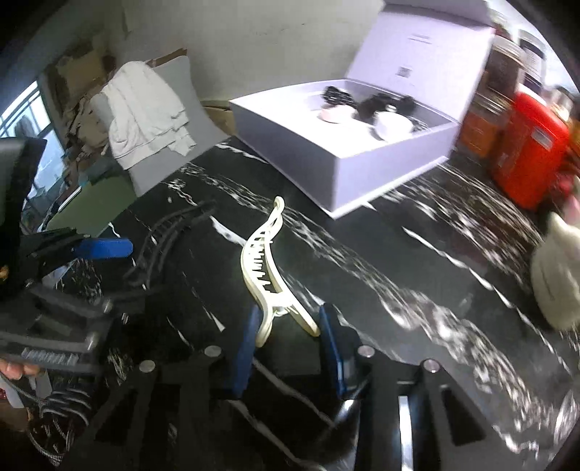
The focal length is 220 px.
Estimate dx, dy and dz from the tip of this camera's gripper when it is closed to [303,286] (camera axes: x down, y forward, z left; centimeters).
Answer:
(-1.2, 2.2, -0.9)

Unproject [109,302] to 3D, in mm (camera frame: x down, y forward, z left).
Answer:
(28, 90, 97)

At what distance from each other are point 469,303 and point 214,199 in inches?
9.83

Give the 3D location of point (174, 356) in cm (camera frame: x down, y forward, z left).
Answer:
(7.2, 12.6, 7.8)

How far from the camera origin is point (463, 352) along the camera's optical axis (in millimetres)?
107

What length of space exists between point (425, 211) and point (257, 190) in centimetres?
16.8

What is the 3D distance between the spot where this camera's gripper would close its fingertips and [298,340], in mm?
19

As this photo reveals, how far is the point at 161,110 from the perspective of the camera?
2.049 ft

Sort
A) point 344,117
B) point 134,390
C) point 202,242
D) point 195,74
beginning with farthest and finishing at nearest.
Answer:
point 195,74 > point 344,117 > point 202,242 > point 134,390

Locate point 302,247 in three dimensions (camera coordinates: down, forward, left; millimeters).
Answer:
(-2, 171, -11)

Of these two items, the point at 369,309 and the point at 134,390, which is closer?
the point at 134,390

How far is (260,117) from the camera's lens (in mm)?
206

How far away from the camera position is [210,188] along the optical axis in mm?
227

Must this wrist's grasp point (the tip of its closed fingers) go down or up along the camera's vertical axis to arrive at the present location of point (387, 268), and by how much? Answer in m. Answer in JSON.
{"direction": "up", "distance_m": 0.024}

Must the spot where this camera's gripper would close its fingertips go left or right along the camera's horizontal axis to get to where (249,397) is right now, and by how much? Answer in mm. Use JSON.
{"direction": "left", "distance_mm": 24}

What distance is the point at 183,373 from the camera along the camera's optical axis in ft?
0.208

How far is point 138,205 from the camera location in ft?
0.757

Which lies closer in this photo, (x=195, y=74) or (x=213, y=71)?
(x=213, y=71)

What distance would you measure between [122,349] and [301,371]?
139 mm

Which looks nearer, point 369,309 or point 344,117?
point 369,309

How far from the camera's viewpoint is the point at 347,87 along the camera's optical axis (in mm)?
320

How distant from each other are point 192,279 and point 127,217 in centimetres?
15.0

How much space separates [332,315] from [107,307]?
11.9cm

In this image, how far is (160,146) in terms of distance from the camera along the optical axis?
2.211 ft

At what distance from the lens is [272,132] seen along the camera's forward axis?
0.201 meters

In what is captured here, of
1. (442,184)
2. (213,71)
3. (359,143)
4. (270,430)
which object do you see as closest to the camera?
(270,430)

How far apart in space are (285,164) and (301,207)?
0.172 ft
